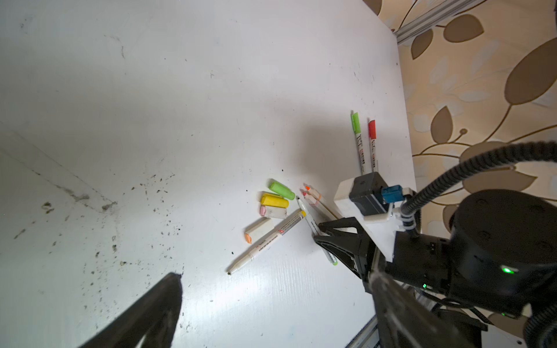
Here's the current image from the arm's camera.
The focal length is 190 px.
fingers to the green pen cap near (277, 187) forward along the gripper's axis (inches) = 6.4
